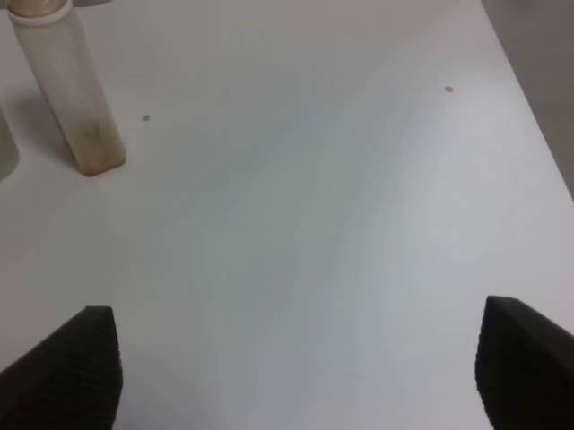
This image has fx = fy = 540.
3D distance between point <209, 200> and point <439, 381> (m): 0.20
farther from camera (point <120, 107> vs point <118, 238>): point <120, 107>
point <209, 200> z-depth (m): 0.40
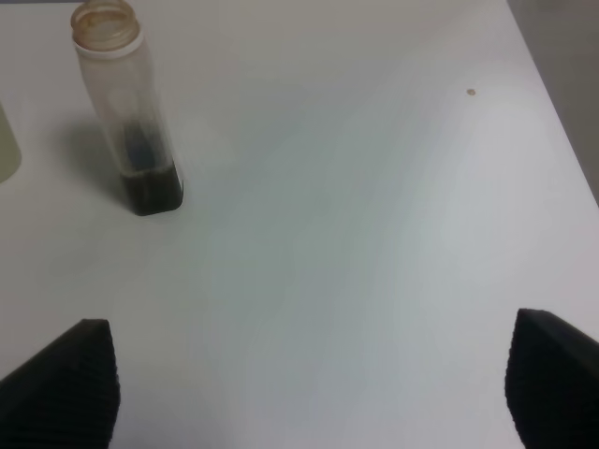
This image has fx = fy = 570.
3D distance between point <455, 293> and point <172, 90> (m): 0.26
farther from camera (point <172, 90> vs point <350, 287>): point <172, 90>
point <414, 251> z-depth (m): 0.37
